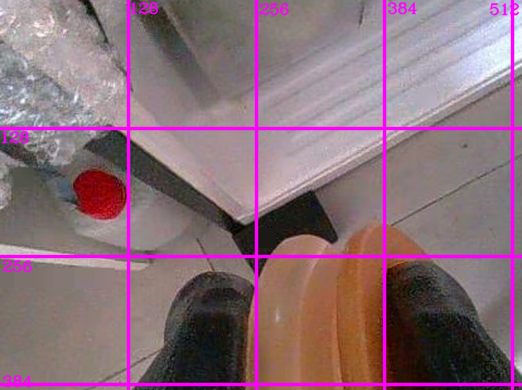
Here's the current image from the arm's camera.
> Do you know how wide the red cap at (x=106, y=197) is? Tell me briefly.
47mm or so.
